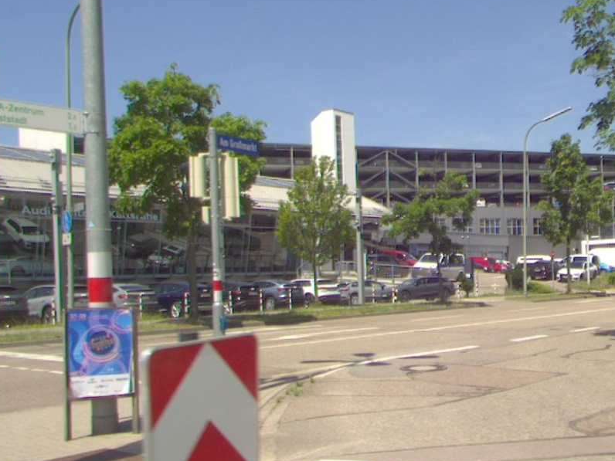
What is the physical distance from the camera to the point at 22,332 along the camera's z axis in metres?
22.2

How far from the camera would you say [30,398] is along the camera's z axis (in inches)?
435

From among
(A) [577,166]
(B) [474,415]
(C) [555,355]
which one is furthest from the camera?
(A) [577,166]

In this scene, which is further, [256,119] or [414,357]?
[256,119]

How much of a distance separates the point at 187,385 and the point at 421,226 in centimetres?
2210

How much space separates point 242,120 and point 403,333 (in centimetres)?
898

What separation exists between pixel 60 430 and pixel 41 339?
1383cm

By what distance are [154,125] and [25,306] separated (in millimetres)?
9061

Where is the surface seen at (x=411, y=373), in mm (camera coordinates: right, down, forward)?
(1658, 2185, 11885)

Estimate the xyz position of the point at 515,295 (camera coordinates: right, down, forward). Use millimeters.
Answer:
(11069, 3292, 39048)

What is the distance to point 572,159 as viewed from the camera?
41.4 m

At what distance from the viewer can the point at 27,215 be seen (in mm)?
45463

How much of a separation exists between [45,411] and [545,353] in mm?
9091

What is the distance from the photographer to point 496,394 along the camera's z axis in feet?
31.6

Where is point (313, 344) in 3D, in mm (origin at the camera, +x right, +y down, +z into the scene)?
(175, 2630, 18475)

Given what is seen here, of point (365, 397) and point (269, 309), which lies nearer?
point (365, 397)

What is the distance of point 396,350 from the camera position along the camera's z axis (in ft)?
52.2

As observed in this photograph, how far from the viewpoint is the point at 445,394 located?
9.80 meters

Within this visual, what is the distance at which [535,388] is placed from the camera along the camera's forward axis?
9953 mm

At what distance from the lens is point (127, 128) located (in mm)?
24101

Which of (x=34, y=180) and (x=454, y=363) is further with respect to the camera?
(x=34, y=180)

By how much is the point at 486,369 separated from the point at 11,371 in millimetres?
8463

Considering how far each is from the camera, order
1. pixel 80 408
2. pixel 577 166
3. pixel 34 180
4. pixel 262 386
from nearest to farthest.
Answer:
1. pixel 80 408
2. pixel 262 386
3. pixel 577 166
4. pixel 34 180
